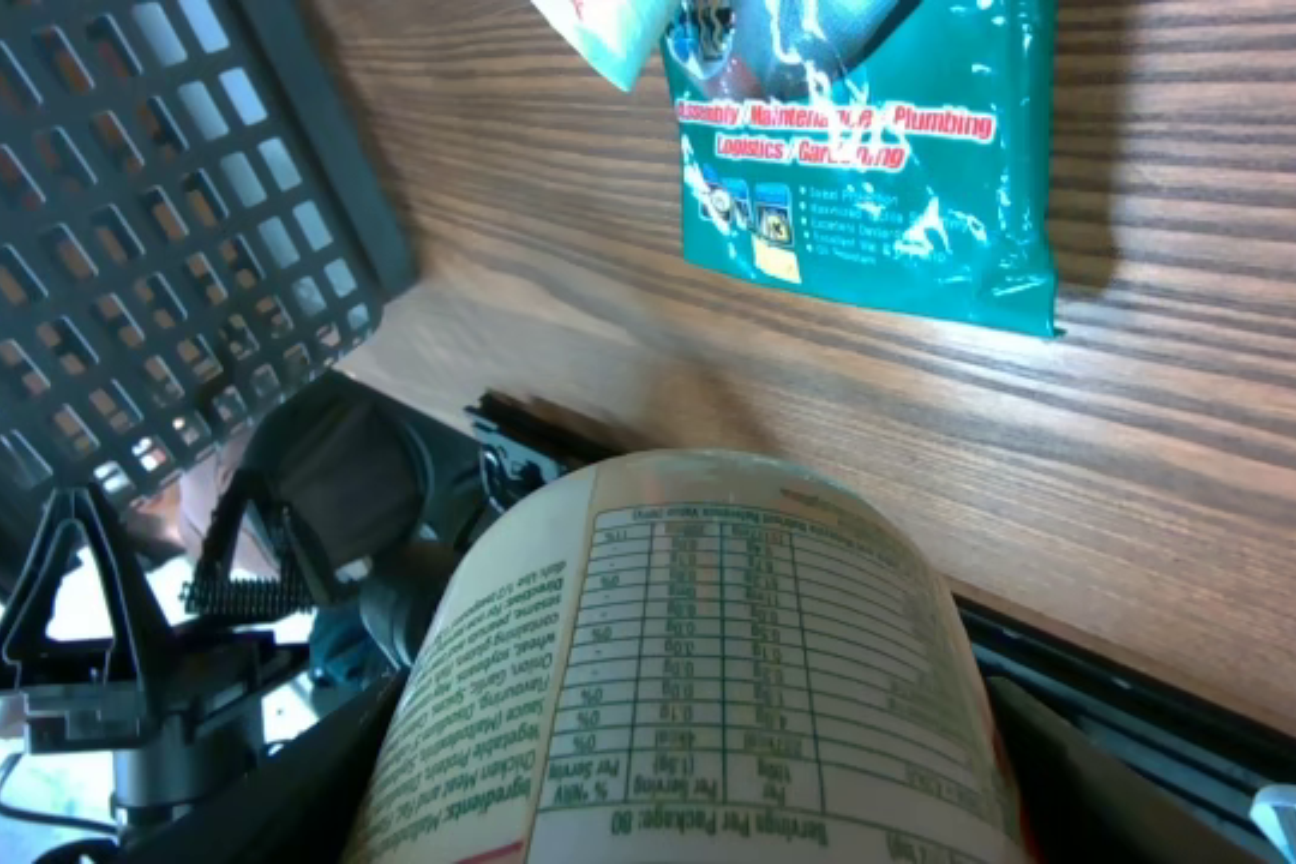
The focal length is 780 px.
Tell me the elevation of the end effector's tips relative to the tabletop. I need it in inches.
6.7 inches
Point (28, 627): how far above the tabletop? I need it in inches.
10.0 inches
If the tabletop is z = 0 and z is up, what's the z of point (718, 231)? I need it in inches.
0.7 inches
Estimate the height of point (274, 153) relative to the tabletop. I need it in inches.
2.0 inches
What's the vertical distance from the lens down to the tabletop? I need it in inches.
7.9 inches
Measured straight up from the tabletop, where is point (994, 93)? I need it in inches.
0.9 inches
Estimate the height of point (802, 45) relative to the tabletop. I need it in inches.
0.7 inches
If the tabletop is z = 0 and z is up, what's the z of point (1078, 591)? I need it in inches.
0.0 inches
